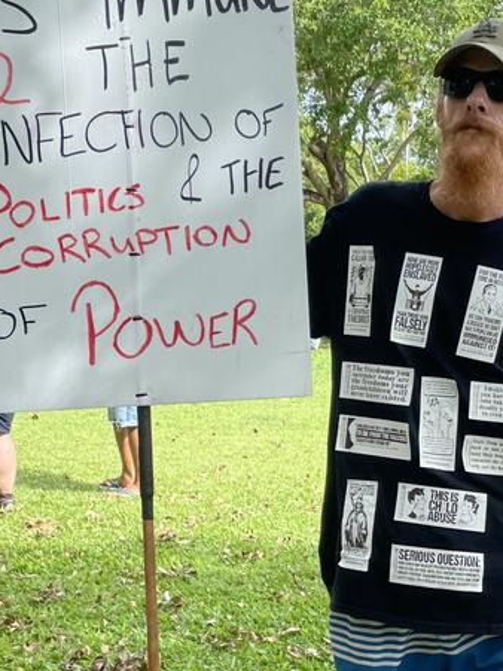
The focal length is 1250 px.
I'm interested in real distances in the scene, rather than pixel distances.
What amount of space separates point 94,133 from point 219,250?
40 cm

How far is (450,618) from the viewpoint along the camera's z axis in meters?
2.32

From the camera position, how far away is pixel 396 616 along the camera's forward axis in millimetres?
2347

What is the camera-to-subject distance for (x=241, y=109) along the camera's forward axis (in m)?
2.92

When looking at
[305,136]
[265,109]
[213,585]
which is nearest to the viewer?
[265,109]

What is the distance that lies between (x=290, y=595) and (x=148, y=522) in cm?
326

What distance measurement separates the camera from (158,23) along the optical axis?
9.66 ft

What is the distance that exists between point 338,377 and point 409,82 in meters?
24.1

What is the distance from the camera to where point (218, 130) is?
294 cm

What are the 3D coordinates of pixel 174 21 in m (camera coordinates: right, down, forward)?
(-0.18, -0.72, 2.94)

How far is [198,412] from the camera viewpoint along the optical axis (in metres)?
14.5

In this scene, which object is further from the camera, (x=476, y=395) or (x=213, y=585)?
(x=213, y=585)

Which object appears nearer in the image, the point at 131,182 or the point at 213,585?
the point at 131,182

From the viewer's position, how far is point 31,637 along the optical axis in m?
5.43

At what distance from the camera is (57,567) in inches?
264

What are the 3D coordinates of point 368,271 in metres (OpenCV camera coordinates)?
(0.23, -0.13, 2.51)

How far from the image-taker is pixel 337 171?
30.7 meters

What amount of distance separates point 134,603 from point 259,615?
0.64 metres

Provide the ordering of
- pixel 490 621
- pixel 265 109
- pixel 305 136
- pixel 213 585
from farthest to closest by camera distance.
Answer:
pixel 305 136, pixel 213 585, pixel 265 109, pixel 490 621

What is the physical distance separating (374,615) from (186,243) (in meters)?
1.03

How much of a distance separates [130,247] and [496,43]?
3.31 ft

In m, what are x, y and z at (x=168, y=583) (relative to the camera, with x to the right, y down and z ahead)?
(-0.42, 1.27, 6.34)

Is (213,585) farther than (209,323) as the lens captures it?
Yes
